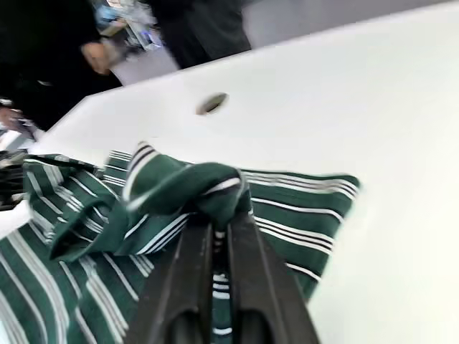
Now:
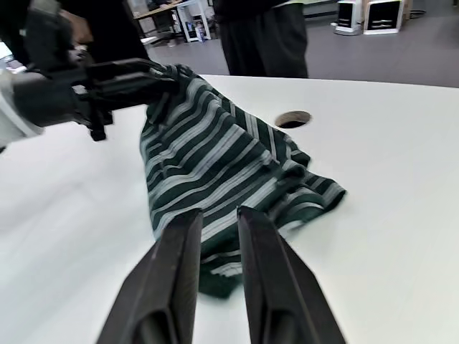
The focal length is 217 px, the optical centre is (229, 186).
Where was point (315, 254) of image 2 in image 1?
hidden
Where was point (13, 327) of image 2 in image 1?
out of view
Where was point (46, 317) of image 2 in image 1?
out of view
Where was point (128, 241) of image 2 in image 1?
hidden
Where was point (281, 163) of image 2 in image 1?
moved
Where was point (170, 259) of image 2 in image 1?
on the gripper
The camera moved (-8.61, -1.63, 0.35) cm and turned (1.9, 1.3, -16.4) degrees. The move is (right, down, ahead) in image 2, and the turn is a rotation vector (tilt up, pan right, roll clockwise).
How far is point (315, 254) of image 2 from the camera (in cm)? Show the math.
Same point in image 1: hidden, so can't triangulate
Depth ≈ 18.9 cm
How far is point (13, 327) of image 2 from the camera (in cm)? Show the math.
Same point in image 1: out of view, so can't triangulate
Depth ≈ 21.3 cm
